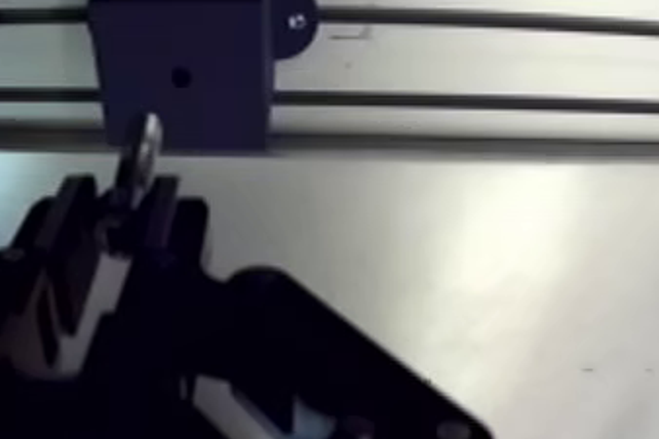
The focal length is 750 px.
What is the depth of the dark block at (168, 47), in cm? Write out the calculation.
Physical size ~ 7.6 cm
Endpoints: (94, 47), (270, 47)
Apparent size = 270 - 94 = 176 px
Depth = focal length * physical size / apparent size = 750 * 7.6 / 176 = 32.4 cm
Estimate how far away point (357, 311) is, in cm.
48.3
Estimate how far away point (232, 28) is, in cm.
31.0
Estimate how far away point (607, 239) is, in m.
0.434
